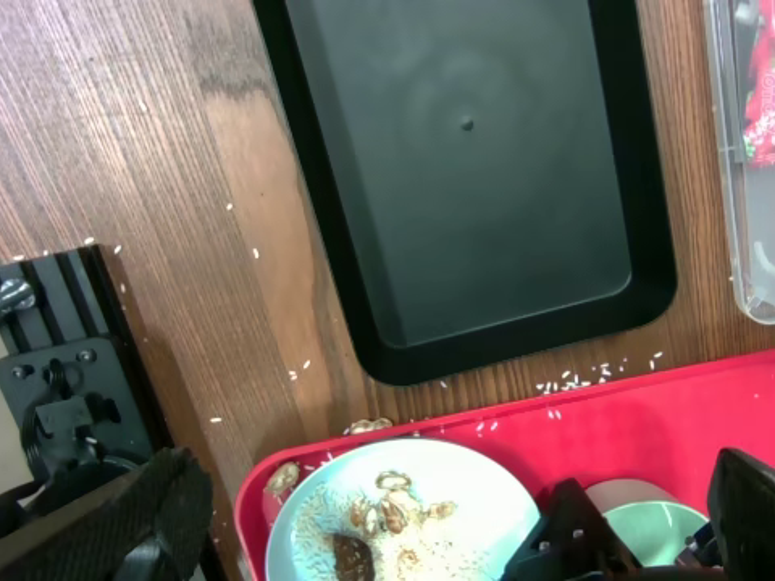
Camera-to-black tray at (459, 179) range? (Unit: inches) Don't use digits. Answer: Twelve inches.
